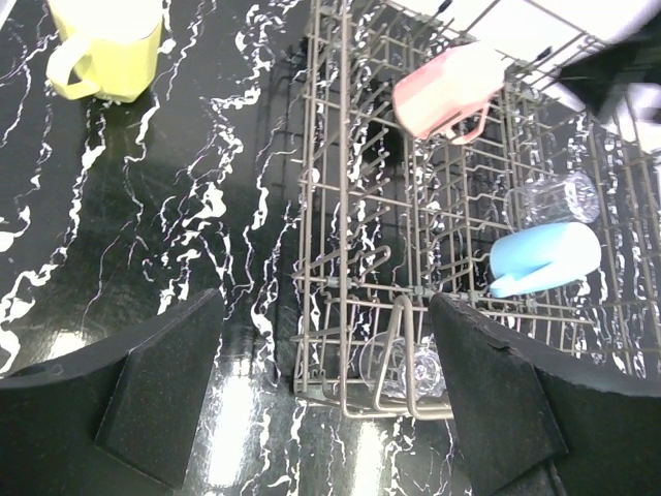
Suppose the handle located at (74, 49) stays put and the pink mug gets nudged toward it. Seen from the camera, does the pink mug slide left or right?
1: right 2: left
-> 2
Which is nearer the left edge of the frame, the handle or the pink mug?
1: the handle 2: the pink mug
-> 1
